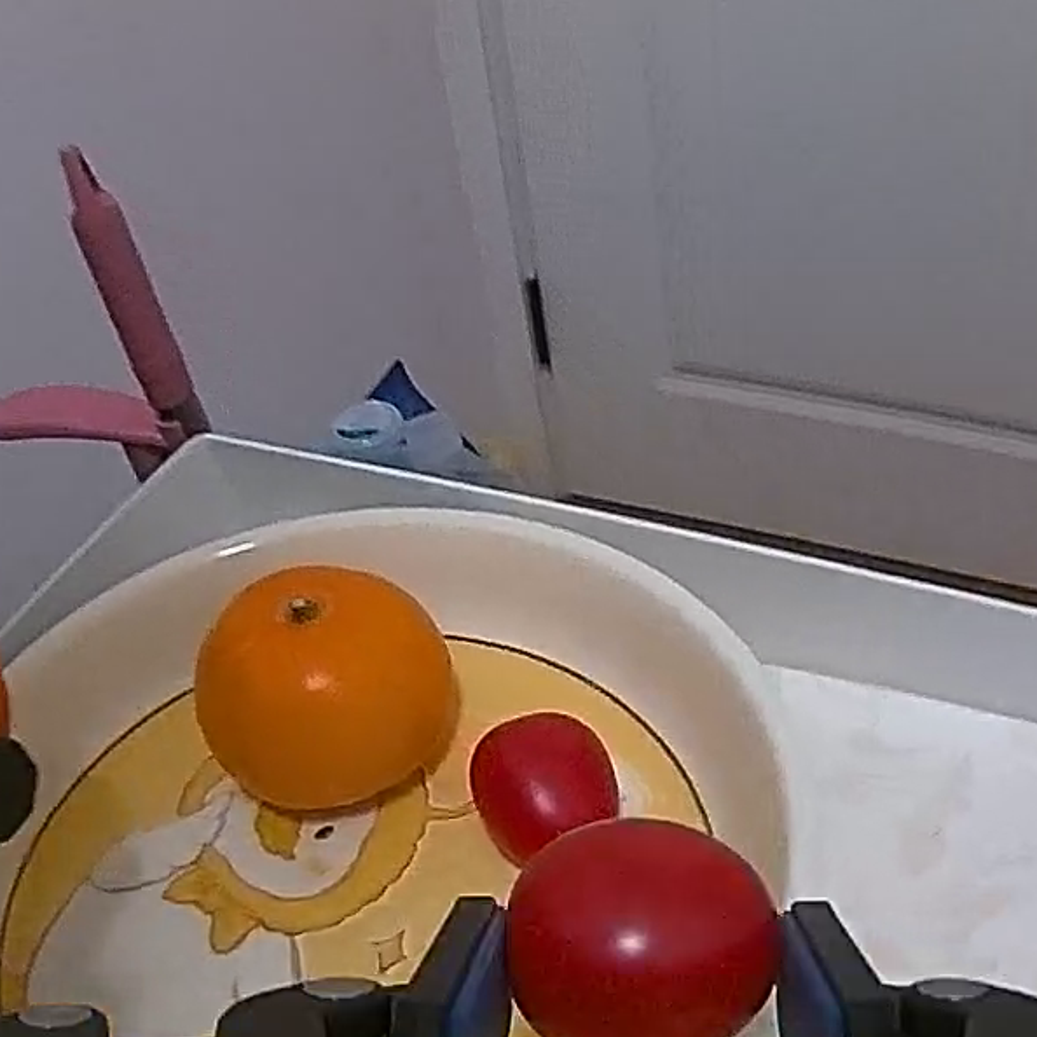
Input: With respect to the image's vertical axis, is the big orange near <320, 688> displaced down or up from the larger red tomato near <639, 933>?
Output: up
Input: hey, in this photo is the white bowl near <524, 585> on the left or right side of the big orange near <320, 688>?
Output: right
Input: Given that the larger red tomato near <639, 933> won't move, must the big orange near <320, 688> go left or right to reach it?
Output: right
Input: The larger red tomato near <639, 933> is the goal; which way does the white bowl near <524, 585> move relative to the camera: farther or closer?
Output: closer
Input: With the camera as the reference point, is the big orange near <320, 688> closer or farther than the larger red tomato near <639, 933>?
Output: farther
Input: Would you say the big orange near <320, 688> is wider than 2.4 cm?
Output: yes
